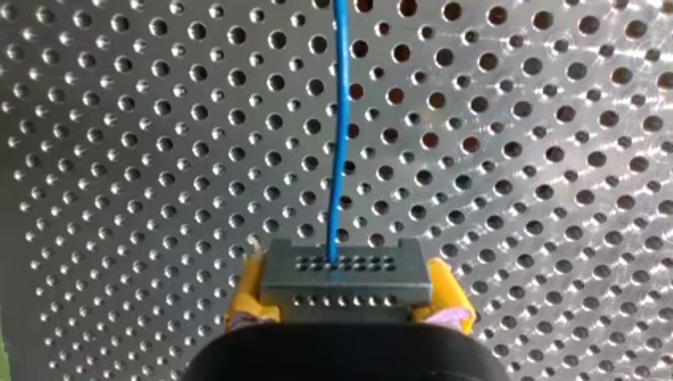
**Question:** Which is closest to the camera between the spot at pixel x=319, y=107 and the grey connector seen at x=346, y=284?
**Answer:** The grey connector seen at x=346, y=284

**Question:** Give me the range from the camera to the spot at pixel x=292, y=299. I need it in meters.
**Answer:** 0.11 metres

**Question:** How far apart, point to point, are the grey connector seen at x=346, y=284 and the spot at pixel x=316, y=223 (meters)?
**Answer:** 0.16 metres

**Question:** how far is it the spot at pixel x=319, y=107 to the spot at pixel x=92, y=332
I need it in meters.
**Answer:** 0.22 metres

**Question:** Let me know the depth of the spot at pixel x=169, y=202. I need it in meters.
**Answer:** 0.27 metres

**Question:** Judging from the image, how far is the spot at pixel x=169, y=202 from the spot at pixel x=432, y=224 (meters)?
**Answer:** 0.15 metres

